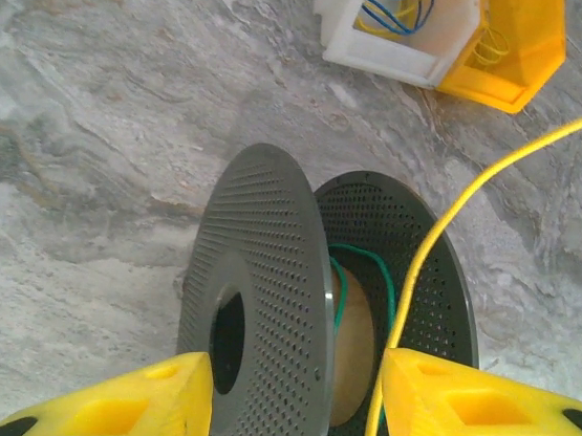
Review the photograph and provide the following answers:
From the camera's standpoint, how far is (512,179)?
0.474 metres

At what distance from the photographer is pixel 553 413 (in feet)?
0.205

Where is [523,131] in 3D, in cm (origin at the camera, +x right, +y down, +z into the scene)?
(27.8, -10.3, 49.0)

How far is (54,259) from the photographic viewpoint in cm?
26.5

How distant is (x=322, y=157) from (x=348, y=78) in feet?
0.272

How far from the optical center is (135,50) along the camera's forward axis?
11.68 inches

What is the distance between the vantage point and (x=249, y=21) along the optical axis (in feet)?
1.109

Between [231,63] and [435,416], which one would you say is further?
[231,63]

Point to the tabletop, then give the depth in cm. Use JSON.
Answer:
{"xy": [74, 123], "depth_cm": 27.6}

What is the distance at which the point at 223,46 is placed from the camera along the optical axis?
327 mm

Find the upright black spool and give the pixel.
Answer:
(263,281)

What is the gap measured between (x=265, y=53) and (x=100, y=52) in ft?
0.422

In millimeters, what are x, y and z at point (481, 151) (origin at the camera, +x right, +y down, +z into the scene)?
(211, -74, 454)

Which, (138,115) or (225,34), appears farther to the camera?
(225,34)

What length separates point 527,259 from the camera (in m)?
0.477

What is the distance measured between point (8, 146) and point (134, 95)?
87mm

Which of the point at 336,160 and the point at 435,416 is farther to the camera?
the point at 336,160

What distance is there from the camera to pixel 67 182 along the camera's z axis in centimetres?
27.2

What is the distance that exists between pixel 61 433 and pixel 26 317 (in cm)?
23.8
